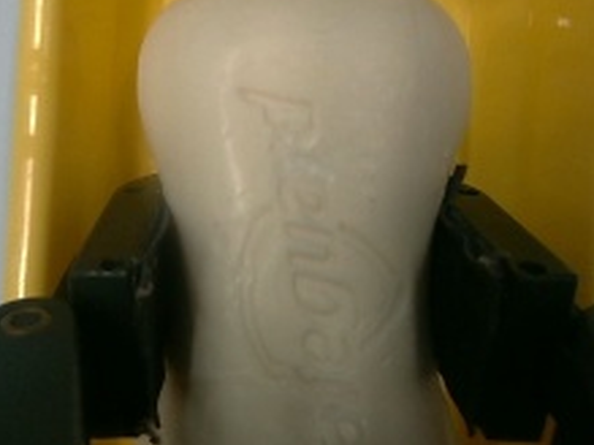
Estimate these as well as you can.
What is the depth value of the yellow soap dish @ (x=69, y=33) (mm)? about 86 millimeters
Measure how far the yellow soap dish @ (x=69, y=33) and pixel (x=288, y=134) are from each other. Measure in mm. about 44 millimeters
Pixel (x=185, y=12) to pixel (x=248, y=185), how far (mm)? about 23 millimeters
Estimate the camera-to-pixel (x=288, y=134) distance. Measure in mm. about 67 millimeters
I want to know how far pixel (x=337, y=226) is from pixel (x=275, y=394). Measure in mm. about 21 millimeters
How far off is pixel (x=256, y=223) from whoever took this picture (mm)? about 68 millimeters
